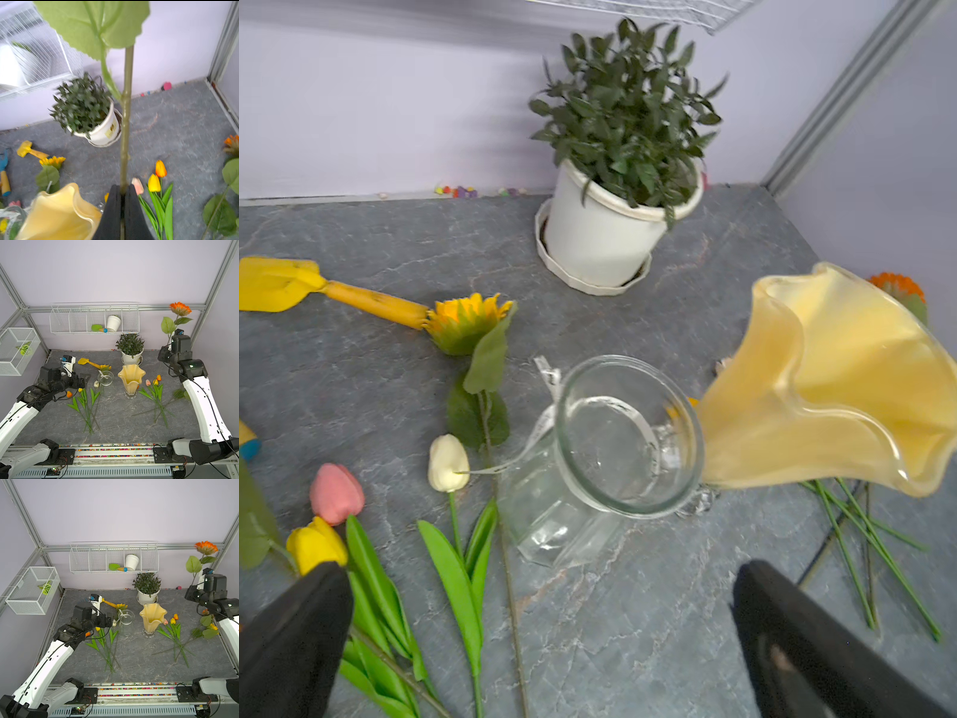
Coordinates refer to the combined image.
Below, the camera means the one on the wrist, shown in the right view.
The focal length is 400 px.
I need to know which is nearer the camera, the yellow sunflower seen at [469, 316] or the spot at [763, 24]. the yellow sunflower seen at [469, 316]
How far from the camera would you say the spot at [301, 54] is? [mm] 354 mm
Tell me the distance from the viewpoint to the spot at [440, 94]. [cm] 44.6 cm
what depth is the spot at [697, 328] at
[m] 0.572 m
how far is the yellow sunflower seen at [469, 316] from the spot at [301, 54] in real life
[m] 0.299 m
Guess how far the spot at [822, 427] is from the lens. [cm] 25.3 cm
